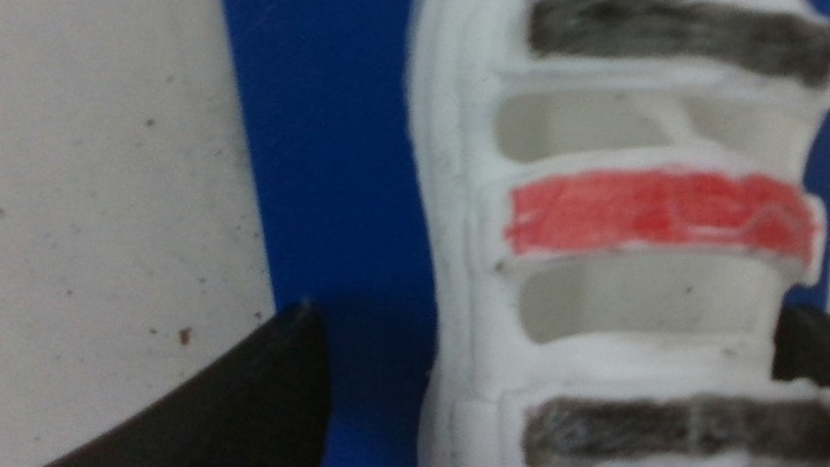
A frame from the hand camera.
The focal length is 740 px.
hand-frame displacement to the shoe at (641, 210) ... right: 1.1 centimetres, up: 3.5 centimetres, back: 1.5 centimetres
